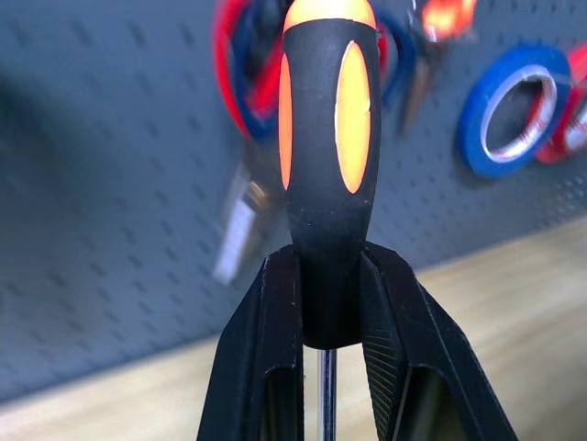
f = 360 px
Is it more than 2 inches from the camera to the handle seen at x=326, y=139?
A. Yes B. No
A
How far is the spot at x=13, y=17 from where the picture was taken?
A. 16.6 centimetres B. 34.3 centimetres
A
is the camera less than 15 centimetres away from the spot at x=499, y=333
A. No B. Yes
A
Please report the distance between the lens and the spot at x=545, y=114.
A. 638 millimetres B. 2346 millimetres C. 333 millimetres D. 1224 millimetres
C
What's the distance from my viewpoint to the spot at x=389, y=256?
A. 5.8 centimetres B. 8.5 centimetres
B
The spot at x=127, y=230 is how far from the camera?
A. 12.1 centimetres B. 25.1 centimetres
B
